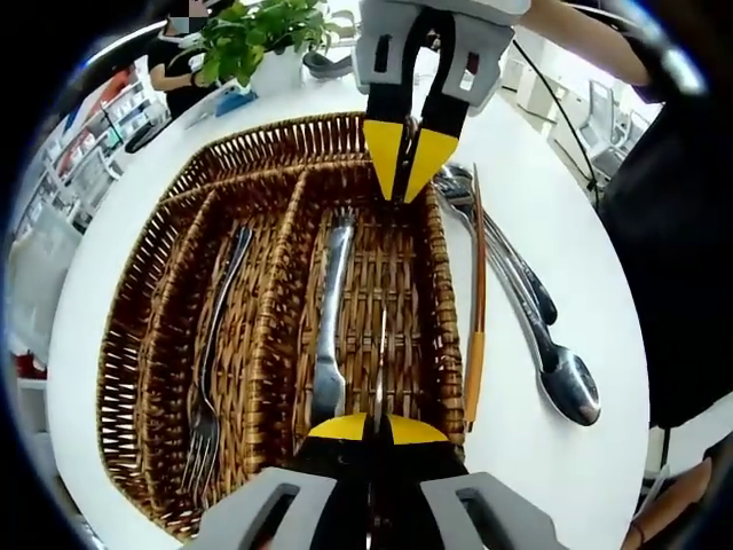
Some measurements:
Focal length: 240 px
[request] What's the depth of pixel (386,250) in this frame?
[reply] 166 millimeters
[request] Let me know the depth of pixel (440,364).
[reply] 97 millimeters
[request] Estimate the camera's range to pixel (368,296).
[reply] 152 millimeters
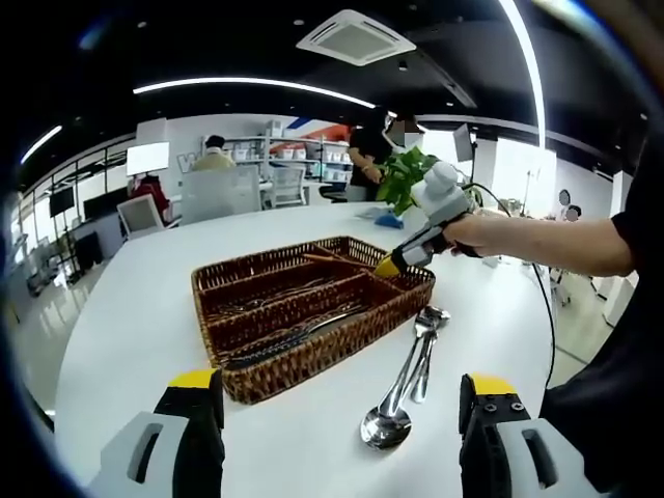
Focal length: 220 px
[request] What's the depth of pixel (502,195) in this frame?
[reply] 3683 millimeters
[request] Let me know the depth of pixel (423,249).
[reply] 294 millimeters
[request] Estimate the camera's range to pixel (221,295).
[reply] 288 millimeters
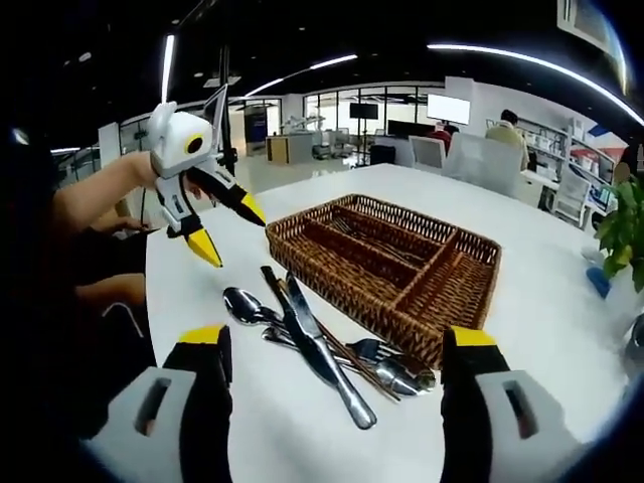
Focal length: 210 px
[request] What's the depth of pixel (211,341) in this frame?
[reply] 80 millimeters
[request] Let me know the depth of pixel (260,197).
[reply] 646 millimeters
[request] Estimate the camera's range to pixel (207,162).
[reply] 237 millimeters
